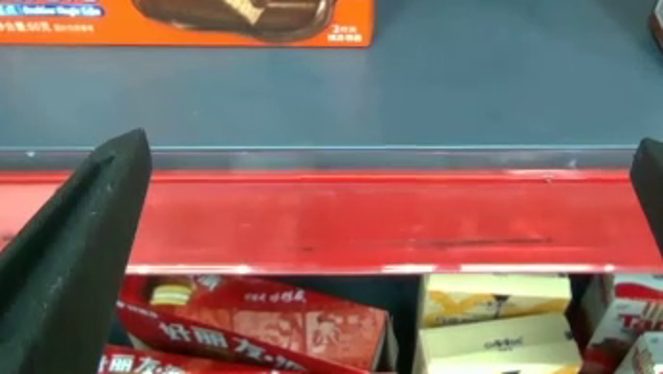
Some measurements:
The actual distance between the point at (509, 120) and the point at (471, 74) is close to 3.3 cm.
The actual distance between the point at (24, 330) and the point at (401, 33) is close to 25.0 cm.
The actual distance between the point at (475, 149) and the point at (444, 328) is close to 31.1 cm.
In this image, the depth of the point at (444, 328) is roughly 52.0 cm.
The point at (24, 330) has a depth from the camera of 7.7 cm.
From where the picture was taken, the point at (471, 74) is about 27.5 cm away.
